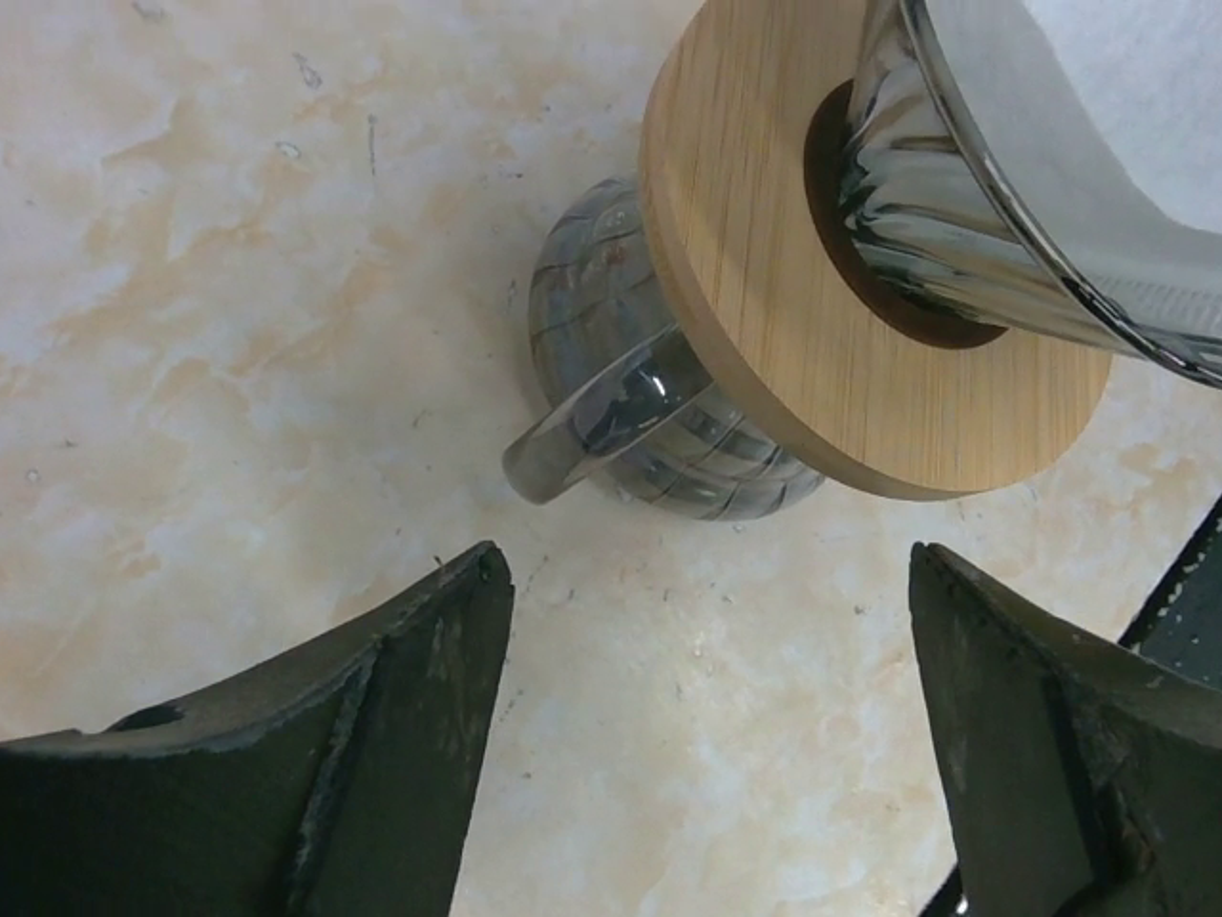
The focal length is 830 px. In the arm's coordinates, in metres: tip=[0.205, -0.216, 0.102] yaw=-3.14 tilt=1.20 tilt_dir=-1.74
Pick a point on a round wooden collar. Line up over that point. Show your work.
Round wooden collar: at (923, 421)
Going straight down, the gripper lands at: (571, 616)
Offset right in the picture ≈ 0.039 m
Offset up in the picture ≈ 0.029 m
Picture right, in the arm's axes = (cos(yaw), sin(yaw)) = (cos(-3.14), sin(-3.14)) = (-1.000, -0.002)
Picture up, in the arm's axes = (-sin(yaw), cos(yaw)) = (0.002, -1.000)
Move = offset right × picture right + offset up × picture up = 0.039 × (-1.000, -0.002) + 0.029 × (0.002, -1.000) = (-0.039, -0.029) m
Target = tip + move = (0.205, -0.216) + (-0.039, -0.029) = (0.166, -0.245) m
Length of the move = √((-0.039)² + (-0.029)²) = 0.049 m
Lined up to begin with (within 0.02 m)? 0.049 ≥ 0.02, so no
